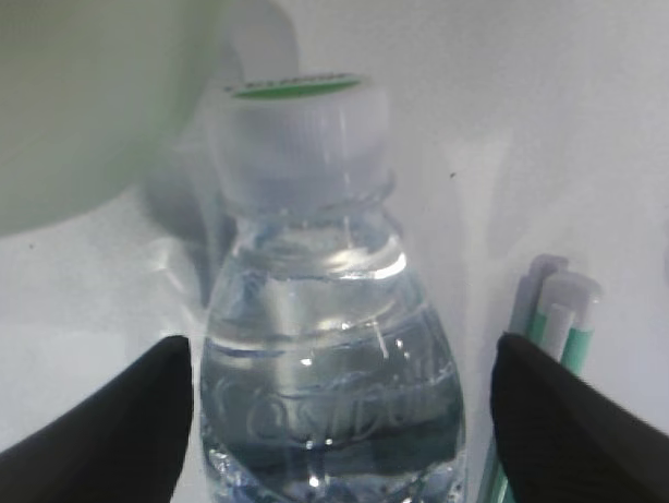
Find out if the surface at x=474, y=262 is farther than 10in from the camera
no
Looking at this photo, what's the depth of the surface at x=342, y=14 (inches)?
4.5in
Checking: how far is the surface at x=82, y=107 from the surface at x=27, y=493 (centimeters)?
7.8cm
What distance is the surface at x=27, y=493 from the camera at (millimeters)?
65mm
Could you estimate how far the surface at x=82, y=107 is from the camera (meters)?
0.113m
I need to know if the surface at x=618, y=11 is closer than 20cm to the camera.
yes
